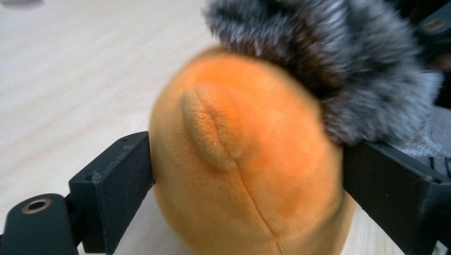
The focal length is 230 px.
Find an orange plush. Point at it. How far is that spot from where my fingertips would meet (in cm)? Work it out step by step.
Where the fingertips would meet: pixel (245, 142), depth ≈ 11.4 cm
Orange plush: pixel (252, 199), depth ≈ 7.4 cm
Forward = object depth - fingertip depth = 7.4 - 11.4 = -4.0 cm
Right of the fingertips ≈ -0.1 cm
Down from the fingertips ≈ 1.6 cm
Straight-line distance = √(forward² + right² + down²) = √((-4.0)² + (-0.1)² + 1.6²) = 4.3 cm
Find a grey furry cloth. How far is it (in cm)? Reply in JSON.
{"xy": [340, 41], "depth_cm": 8.3}
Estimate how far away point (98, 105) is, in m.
0.214
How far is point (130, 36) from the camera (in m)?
0.299
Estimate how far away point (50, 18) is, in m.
0.304
